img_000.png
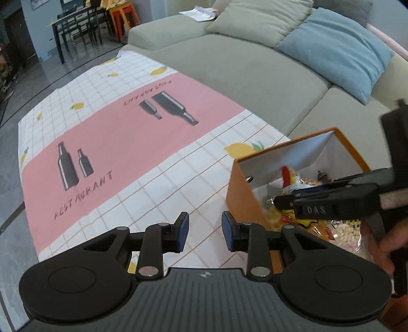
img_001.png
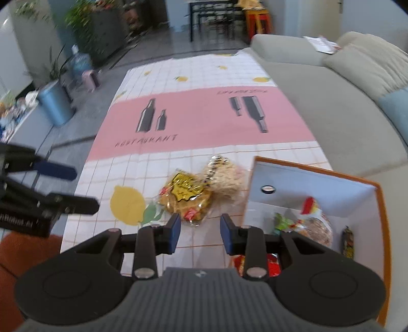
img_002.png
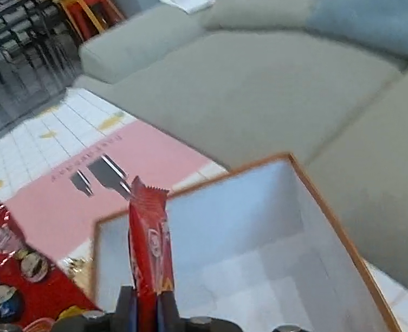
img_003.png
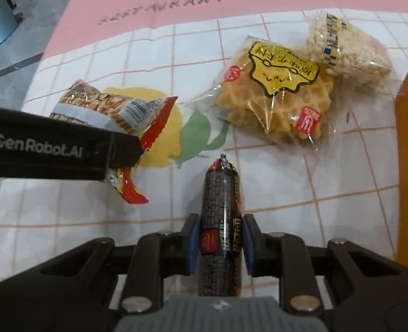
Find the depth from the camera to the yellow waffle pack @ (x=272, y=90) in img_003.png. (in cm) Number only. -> 18.8
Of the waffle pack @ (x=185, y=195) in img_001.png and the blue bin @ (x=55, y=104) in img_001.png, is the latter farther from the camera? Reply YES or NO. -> YES.
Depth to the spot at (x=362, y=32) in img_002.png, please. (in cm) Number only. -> 74.1
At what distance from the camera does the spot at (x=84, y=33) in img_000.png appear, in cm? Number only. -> 248.0
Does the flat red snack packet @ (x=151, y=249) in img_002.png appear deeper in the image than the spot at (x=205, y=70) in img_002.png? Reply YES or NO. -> NO.
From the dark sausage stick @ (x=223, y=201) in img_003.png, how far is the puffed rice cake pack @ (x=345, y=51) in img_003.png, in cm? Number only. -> 14.8
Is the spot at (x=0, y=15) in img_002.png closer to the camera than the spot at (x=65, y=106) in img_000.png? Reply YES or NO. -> NO.
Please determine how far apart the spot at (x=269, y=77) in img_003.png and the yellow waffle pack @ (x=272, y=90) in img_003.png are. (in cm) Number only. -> 1.2
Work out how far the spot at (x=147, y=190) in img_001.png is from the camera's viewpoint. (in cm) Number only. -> 36.1
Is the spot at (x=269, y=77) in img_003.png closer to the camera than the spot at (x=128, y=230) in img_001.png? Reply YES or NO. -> YES.
